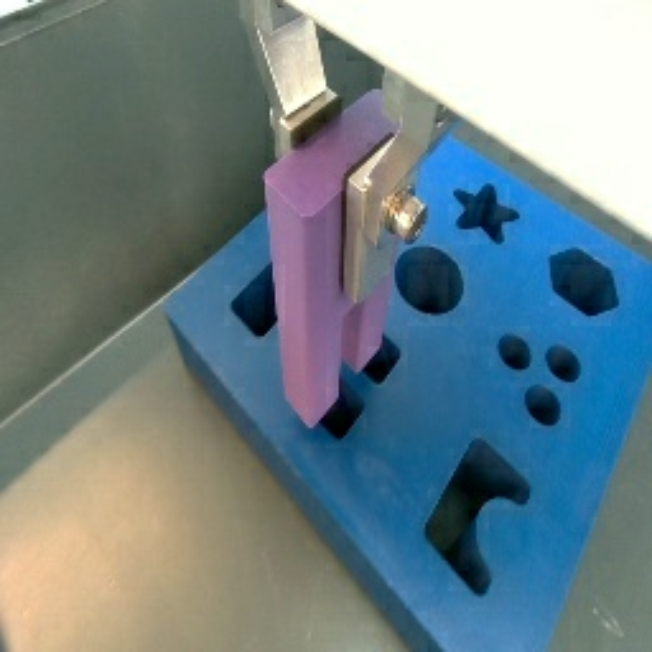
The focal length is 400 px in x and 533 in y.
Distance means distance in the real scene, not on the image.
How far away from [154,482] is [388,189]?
0.20m

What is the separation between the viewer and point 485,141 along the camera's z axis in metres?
0.39

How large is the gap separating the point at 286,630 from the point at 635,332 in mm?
233

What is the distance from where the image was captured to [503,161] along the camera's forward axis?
379 mm

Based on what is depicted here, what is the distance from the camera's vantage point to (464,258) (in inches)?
10.02

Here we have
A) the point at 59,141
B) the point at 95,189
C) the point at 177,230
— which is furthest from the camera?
the point at 177,230

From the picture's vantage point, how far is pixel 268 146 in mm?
331

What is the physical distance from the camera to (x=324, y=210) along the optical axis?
4.63 inches

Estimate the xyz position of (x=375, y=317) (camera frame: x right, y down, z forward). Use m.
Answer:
(0.026, -0.003, 0.185)

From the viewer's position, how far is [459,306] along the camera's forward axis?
0.777 ft

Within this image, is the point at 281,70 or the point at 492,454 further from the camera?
the point at 492,454

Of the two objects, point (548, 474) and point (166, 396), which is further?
point (166, 396)

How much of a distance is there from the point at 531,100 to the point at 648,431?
275mm

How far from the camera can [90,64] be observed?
228 millimetres

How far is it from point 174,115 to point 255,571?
225 millimetres

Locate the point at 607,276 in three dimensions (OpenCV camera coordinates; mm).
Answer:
(185, -24, 252)

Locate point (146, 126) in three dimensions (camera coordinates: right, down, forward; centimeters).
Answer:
(-11.3, -9.9, 26.0)

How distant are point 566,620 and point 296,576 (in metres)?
0.14

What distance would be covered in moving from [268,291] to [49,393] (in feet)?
0.52

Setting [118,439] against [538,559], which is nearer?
[538,559]

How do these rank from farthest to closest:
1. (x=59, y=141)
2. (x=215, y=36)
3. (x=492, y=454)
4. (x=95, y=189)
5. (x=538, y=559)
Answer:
1. (x=215, y=36)
2. (x=95, y=189)
3. (x=59, y=141)
4. (x=492, y=454)
5. (x=538, y=559)

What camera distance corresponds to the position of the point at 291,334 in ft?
0.51

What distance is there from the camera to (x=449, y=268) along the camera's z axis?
259mm
